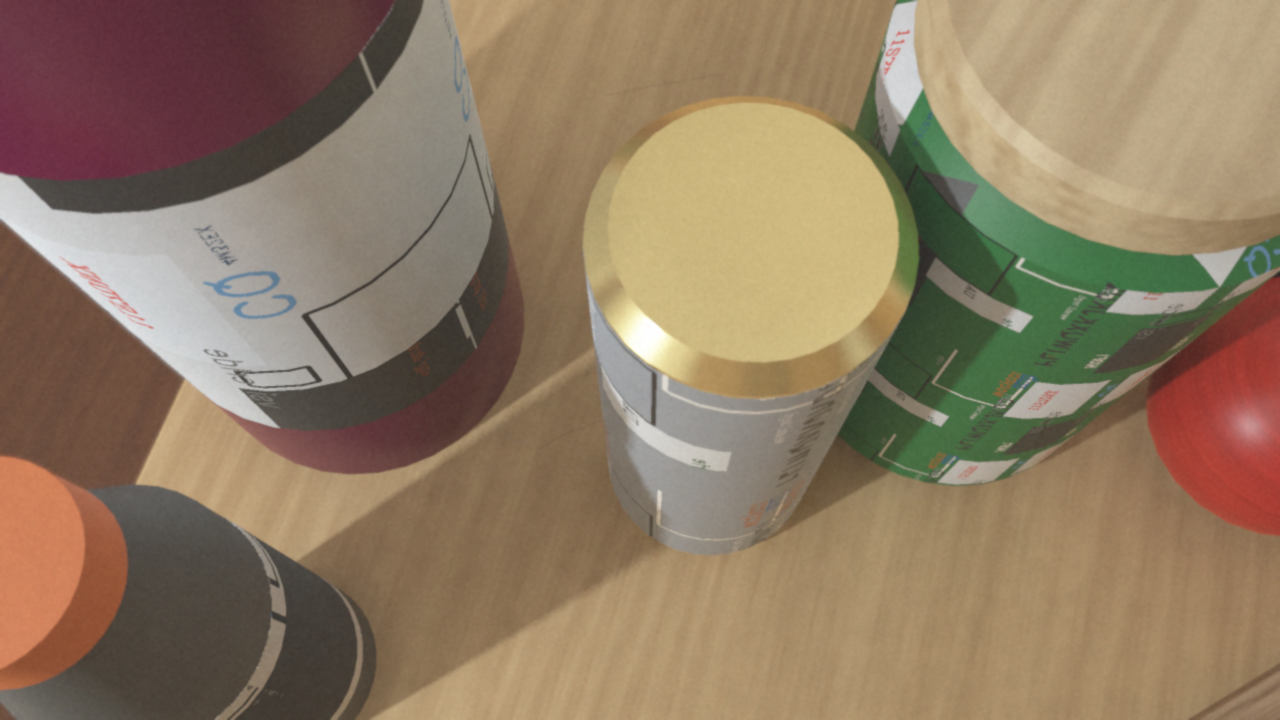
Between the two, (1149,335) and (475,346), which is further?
(475,346)

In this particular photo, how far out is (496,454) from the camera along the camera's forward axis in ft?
0.972

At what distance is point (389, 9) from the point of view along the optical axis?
0.521ft

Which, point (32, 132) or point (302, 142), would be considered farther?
point (302, 142)

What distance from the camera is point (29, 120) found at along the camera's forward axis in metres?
0.136

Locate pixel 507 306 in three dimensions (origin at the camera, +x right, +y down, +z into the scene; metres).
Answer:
(-0.033, -0.014, 0.278)

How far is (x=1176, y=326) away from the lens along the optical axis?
0.618 ft

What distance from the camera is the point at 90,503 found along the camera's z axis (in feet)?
0.508

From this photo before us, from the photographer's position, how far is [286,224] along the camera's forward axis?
17.3 cm

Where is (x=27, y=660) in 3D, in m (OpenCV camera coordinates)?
(-0.080, 0.039, 0.144)

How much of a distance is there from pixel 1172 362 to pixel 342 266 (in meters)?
0.197

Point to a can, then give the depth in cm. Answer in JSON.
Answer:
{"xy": [738, 309], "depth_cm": 16.5}

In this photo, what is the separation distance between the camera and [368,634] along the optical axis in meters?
0.273

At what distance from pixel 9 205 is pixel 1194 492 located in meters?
0.258

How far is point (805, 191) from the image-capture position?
172 mm

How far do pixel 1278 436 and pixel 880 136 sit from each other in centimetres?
12.5

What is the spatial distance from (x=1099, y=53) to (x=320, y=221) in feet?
0.405

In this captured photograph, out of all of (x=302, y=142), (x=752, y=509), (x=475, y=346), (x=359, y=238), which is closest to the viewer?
(x=302, y=142)
